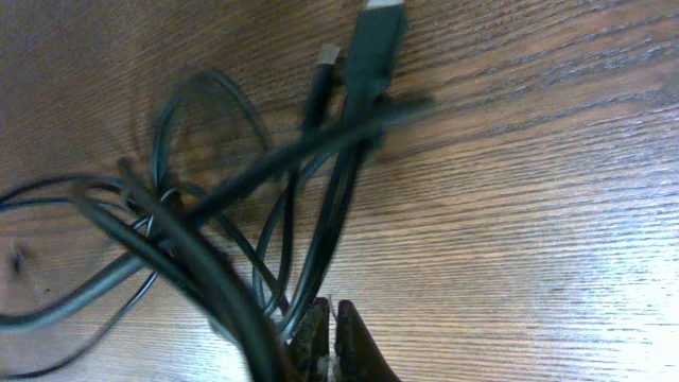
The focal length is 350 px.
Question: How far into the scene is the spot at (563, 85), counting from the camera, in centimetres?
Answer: ~9.9 centimetres

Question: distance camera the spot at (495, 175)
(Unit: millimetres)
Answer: ~113 millimetres

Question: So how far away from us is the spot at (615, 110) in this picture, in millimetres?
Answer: ~96 millimetres

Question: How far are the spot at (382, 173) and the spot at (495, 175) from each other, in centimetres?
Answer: ~3.9 centimetres

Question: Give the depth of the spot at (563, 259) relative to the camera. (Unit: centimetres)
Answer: ~11.1 centimetres

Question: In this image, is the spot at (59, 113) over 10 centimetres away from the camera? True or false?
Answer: True

